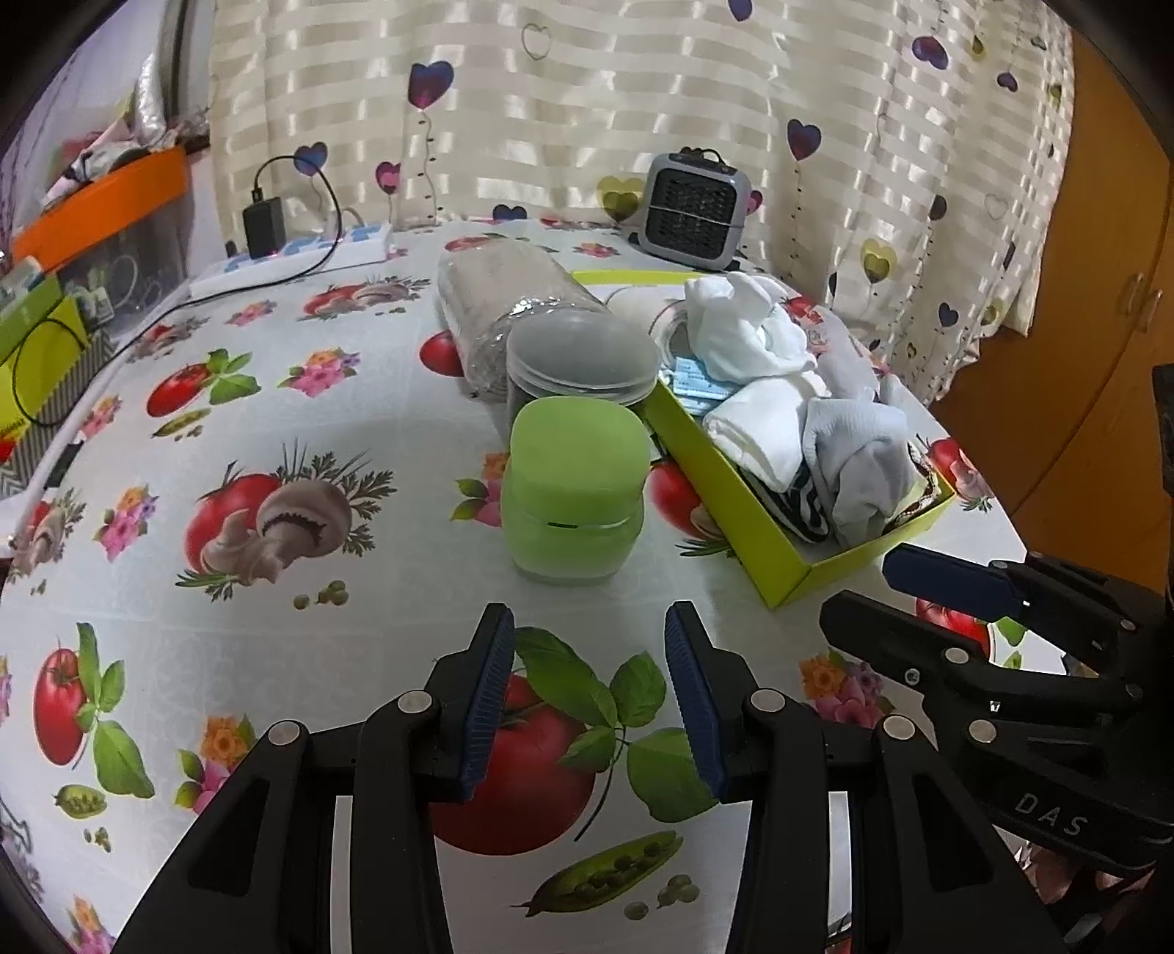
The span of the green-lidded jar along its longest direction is 71 mm.
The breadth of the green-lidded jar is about 47 mm.
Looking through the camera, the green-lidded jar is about 139 mm away.
